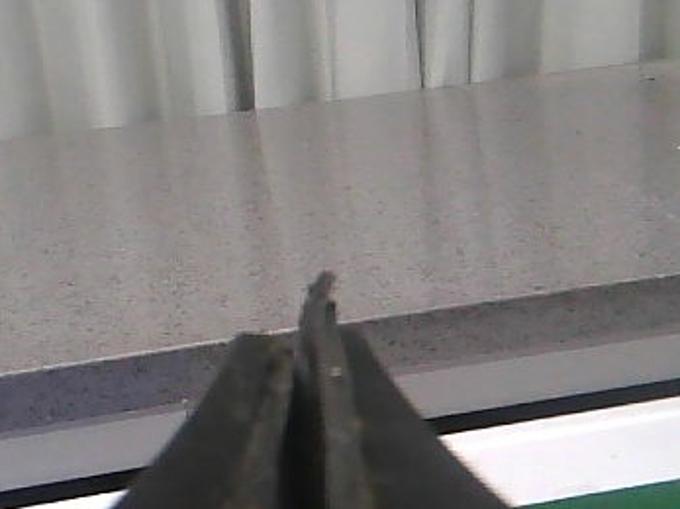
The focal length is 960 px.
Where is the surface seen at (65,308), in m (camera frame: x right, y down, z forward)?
(-0.195, 0.038, 0.683)

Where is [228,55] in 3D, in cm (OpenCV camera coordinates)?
(-14.0, -25.0, 118.8)

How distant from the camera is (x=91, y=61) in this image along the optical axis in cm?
115.1

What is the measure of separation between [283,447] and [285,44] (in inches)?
44.80

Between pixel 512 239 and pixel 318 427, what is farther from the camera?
pixel 512 239

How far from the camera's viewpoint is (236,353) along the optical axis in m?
0.112

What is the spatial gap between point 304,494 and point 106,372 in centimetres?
52.2

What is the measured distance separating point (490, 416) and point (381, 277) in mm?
121

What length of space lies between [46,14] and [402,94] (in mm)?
455

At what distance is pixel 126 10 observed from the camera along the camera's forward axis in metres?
1.146

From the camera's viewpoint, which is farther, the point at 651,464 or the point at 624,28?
the point at 624,28

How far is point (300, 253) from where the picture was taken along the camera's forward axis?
749 mm

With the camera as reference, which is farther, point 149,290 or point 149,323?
point 149,290

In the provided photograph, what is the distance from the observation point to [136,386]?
615mm

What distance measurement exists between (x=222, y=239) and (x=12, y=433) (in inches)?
9.55

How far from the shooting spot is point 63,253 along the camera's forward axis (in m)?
0.789

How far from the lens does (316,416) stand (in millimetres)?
101

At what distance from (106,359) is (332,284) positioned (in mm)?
151

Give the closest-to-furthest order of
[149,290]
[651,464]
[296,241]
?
[651,464], [149,290], [296,241]

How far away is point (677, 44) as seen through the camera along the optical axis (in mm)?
1308

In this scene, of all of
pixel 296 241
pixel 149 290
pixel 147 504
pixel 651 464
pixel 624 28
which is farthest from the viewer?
pixel 624 28

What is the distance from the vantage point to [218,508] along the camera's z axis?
80 millimetres

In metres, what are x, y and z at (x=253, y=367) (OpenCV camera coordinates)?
(-0.010, 0.012, 0.108)
